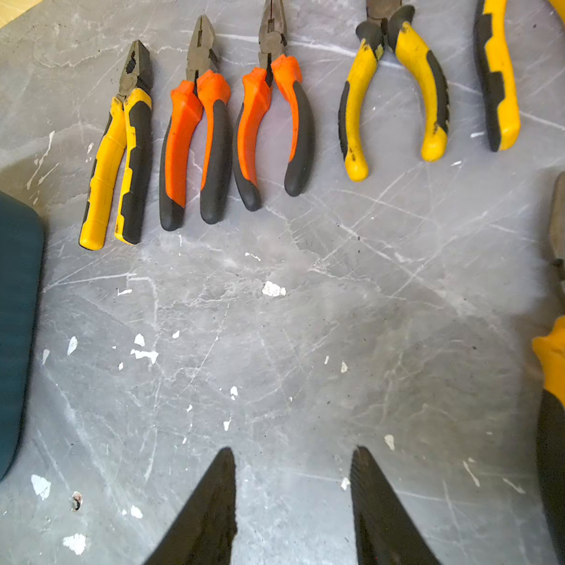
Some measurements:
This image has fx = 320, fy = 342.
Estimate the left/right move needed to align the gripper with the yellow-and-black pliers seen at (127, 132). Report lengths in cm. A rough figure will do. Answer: left 13
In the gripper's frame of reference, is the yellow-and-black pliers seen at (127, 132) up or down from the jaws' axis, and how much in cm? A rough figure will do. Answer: up 8
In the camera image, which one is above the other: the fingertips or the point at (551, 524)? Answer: the fingertips
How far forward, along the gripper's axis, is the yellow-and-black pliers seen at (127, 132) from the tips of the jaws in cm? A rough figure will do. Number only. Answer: 21
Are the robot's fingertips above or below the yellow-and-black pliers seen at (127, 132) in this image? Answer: below
